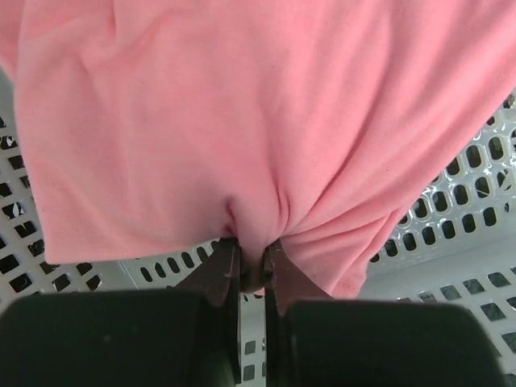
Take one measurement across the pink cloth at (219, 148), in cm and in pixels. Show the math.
Actual size ≈ 18.3 cm
Endpoints: (22, 148), (460, 148)
Apparent size = 460 - 22 = 438 px
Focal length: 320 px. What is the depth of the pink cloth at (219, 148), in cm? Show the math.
Distance from the camera = focal length * actual size / apparent size = 320 * 18.3 / 438 = 13.4 cm
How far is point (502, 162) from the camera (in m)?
0.14
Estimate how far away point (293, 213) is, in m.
0.12
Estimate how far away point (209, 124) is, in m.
0.12
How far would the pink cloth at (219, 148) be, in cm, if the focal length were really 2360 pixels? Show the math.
Distance from the camera = focal length * actual size / apparent size = 2360 * 18.3 / 438 = 98.6 cm
